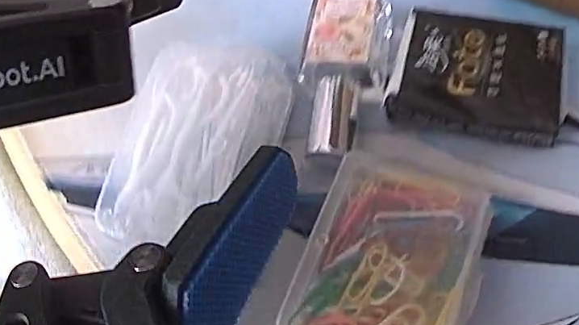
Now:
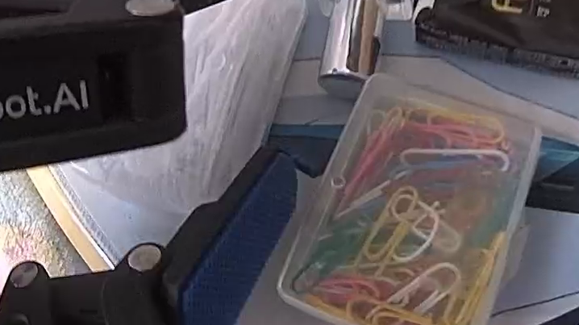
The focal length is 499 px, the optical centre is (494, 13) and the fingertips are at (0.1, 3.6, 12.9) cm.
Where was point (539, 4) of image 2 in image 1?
[489, 85]
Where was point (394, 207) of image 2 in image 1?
[369, 260]
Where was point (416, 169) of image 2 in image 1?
[387, 229]
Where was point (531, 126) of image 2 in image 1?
[482, 190]
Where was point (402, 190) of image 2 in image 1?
[375, 246]
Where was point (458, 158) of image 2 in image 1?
[421, 219]
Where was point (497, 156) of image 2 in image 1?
[453, 216]
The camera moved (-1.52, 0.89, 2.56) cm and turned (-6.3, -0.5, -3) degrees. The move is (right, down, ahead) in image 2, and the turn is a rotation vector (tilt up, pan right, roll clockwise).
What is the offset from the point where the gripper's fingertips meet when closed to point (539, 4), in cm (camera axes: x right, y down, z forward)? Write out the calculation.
In image 1: (489, 85)
Lens distortion: small
With the camera's turn undone = (489, 85) rotated by (6.3, 0.5, 3) degrees = (491, 29)
Shift in x = 491 − 539 = -48 px
Pixels from centre = 491 − 494 = -3 px
Depth = (focal length × move right − pixels from centre × move ahead) / shift = (499 × (-1.52) − (-3) × 2.56) / (-48) = (-758.48 − (-7.68)) / (-48) = -750.8 / (-48) = 15.6 cm
Right of the camera = (x − centre x) × depth / focal length = (539 − 494) × 15.6 / 499 = 1.4 cm
Down from the camera = (y − centre y) × depth / focal length = (4 − 13) × 15.6 / 499 = -0.3 cm
Offset = (right, down, depth) − fingertips = (1.4, -0.3, 15.6) − (0.1, 3.6, 12.9) = (1.3, -3.9, 2.7) cm
Between the fingers? no
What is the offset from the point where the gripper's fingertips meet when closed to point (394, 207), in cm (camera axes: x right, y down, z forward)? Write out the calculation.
In image 1: (369, 260)
Lens distortion: too large to triangulate
Depth ≈ 11.6 cm
Right of the camera ≈ -2.5 cm
Down from the camera ≈ 4.9 cm
Offset = (right, down, depth) − fingertips = (-2.5, 4.9, 11.6) − (0.1, 3.6, 12.9) = (-2.6, 1.3, -1.3) cm
Between the fingers? maybe
